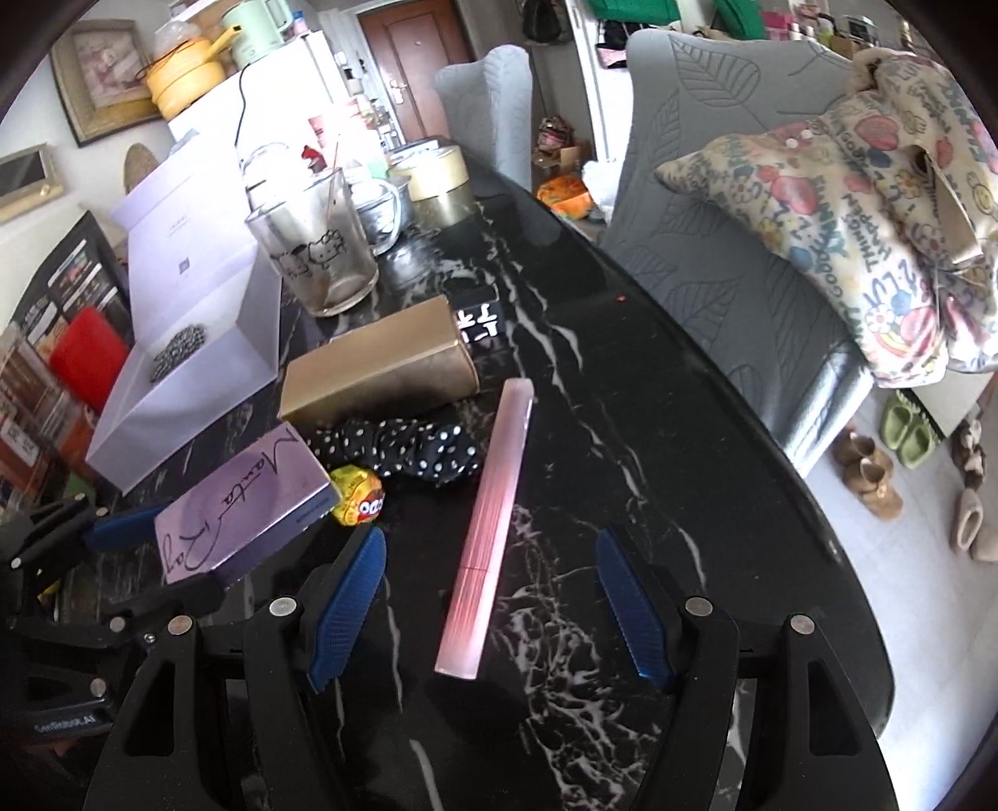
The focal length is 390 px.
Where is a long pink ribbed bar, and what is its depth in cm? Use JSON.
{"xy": [466, 629], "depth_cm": 12.0}
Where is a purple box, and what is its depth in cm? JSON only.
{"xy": [261, 500], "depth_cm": 13.1}
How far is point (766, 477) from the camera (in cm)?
13.4
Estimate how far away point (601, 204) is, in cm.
158.5
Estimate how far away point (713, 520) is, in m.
0.131
